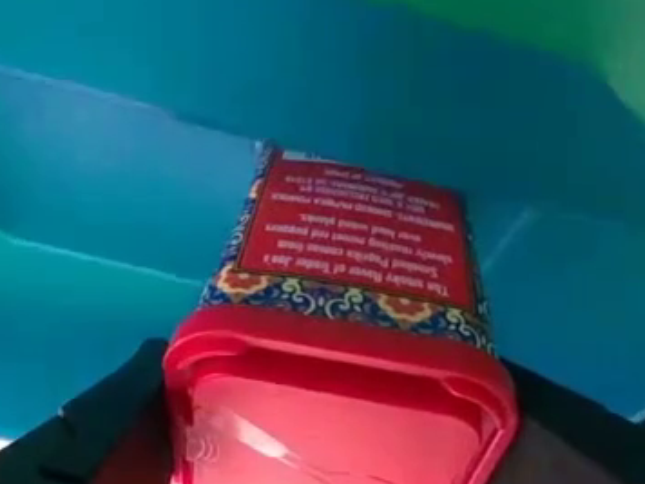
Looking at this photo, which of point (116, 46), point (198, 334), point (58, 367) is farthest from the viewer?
point (58, 367)

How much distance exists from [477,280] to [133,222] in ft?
0.44

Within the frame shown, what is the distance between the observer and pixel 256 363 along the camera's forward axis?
0.249 feet

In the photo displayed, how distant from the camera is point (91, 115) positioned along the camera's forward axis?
16.5 centimetres

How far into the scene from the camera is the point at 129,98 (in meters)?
0.09

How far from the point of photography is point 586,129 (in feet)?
0.41

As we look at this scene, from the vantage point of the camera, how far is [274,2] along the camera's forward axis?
0.419ft

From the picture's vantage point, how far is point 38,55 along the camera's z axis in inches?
3.40

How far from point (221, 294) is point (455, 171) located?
0.04 meters

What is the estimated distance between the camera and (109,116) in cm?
16.6

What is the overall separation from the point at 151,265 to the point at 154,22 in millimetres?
119

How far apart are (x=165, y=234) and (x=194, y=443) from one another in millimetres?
126

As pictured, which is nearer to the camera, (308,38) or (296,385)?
(296,385)

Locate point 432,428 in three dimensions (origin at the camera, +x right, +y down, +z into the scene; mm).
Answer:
(14, 24, 77)

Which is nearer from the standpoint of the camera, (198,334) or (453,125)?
(198,334)

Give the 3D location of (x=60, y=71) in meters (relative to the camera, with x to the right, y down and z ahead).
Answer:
(-0.039, -0.026, 0.085)

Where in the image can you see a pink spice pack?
[343,410]

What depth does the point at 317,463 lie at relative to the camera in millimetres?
82
